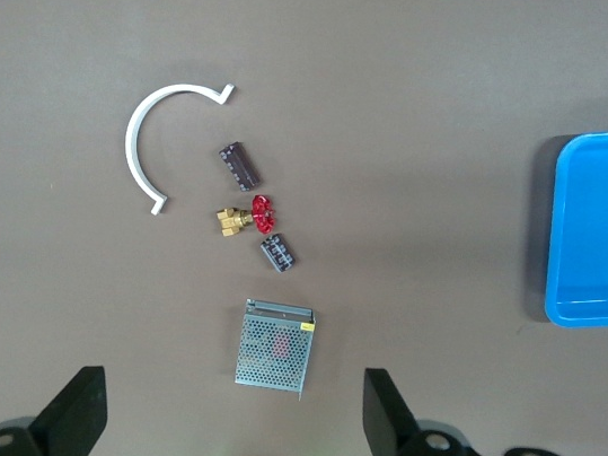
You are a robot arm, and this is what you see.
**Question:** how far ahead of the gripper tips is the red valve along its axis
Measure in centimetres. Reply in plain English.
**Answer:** Counting only the direction the gripper points, the red valve is ahead of the jaw tips by 40.9 cm.

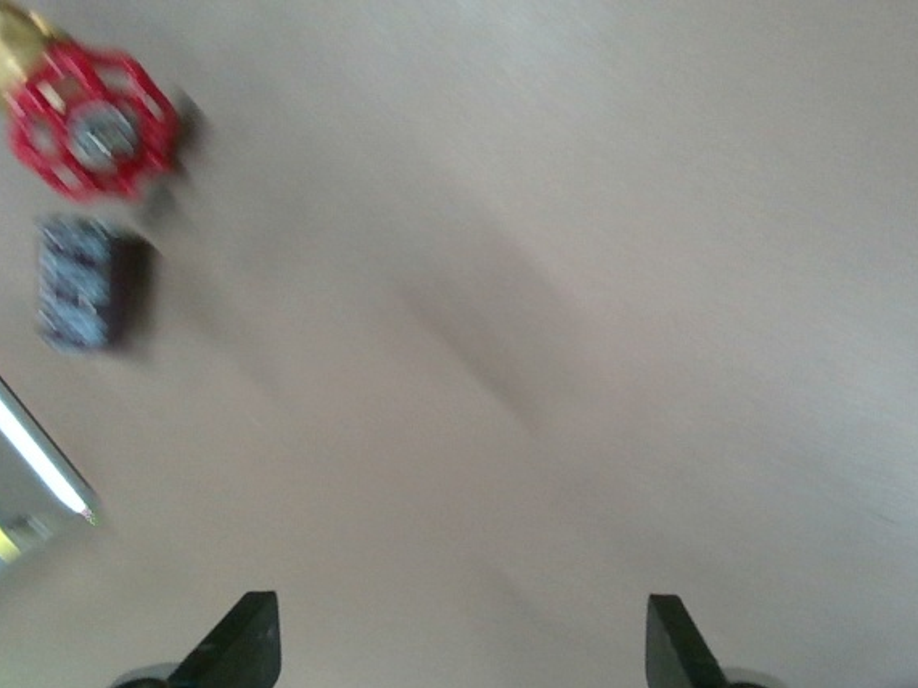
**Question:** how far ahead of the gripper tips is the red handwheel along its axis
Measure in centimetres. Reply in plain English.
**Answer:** Counting only the direction the gripper points, the red handwheel is ahead of the jaw tips by 4.9 cm.

